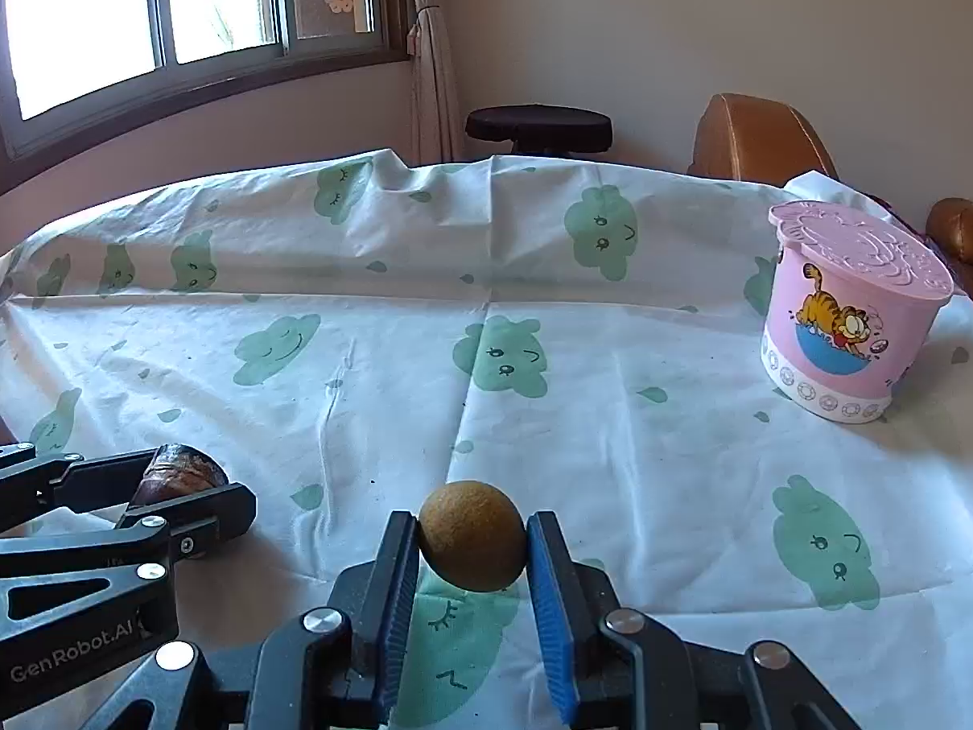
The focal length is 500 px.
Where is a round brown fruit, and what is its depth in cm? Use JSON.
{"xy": [472, 532], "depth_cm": 11.1}
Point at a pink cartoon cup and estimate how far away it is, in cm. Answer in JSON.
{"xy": [857, 295], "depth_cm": 15.6}
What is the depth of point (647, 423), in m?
0.201
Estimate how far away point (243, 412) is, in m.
0.213
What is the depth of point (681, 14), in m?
1.500
